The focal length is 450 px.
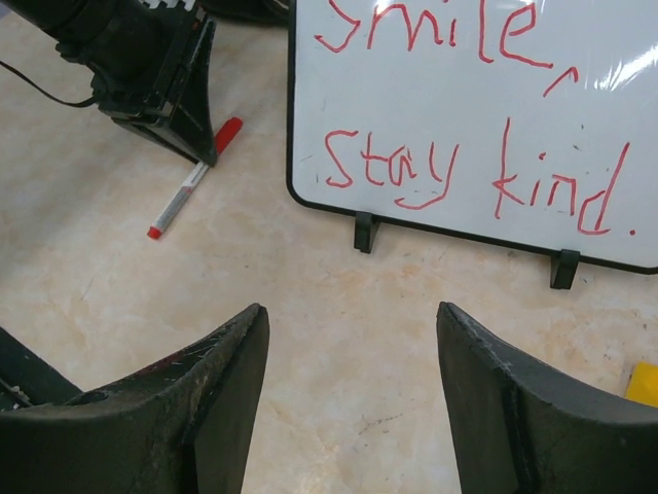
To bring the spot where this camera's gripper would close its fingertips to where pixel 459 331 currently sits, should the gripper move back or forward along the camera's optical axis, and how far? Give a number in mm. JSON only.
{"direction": "back", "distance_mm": 30}

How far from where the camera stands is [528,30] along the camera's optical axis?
0.264m

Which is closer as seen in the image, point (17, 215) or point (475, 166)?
point (475, 166)

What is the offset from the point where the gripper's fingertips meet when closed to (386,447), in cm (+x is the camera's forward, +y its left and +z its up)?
(15.0, -3.1, -11.5)

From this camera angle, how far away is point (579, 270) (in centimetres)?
34.1

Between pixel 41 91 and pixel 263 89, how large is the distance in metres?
0.240

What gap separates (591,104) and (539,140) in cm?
3.7

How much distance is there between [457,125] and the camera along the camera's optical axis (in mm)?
303

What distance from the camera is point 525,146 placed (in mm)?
294

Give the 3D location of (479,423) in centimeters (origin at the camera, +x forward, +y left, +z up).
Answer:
(9.7, -3.4, -4.0)

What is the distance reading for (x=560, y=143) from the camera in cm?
28.5

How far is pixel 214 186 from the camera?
1.368 feet

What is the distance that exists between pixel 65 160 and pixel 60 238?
3.54 inches

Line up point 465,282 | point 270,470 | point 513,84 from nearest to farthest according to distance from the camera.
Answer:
point 513,84
point 270,470
point 465,282

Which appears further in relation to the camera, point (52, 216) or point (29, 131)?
point (29, 131)

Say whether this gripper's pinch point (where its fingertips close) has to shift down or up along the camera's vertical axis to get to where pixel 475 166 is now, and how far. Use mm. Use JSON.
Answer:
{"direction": "up", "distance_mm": 79}

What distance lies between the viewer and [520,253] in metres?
0.353

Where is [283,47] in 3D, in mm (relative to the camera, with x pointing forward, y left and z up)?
(497, 50, 220)

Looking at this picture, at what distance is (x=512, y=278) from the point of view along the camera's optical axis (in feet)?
1.129

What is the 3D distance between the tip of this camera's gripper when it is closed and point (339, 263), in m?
0.218

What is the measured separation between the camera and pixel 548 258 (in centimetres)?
34.8

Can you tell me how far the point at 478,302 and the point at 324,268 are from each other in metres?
0.126

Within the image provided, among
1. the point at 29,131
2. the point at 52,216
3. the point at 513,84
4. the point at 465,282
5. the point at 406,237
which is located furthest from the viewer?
the point at 29,131

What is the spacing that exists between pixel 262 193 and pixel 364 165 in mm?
111

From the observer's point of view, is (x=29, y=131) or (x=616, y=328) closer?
(x=616, y=328)

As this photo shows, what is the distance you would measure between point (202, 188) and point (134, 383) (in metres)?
0.351

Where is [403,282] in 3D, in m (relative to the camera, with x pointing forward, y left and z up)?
(0.353, -0.060, -0.028)
